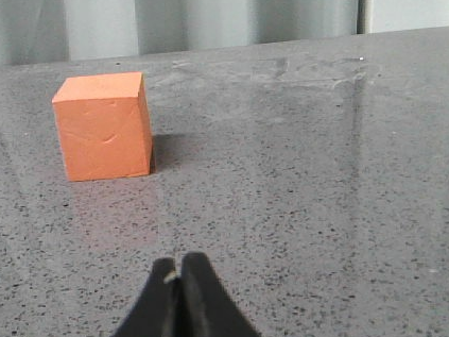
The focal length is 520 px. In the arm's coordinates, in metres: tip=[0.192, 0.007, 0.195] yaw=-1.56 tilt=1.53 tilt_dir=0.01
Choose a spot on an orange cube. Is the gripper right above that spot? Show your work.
Orange cube: pixel (100, 111)
Where the gripper would land: below the image
Offset right in the image: about -0.061 m
Offset up in the image: about 0.247 m
Image right, in the arm's axes = (cos(yaw), sin(yaw)) = (cos(-1.56), sin(-1.56)) = (0.011, -1.000)
Image up, in the arm's axes = (-sin(yaw), cos(yaw)) = (1.000, 0.011)
Move = offset right * image right + offset up * image up = -0.061 * (0.011, -1.000) + 0.247 * (1.000, 0.011) = (0.246, 0.064) m
New position = tip + move = (0.192, 0.007) + (0.246, 0.064) = (0.438, 0.071) m
Distance to move = sqrt(0.246^2 + 0.064^2) = 0.254 m
Lined up (within 0.02 m)? 0.254 >= 0.02, so no
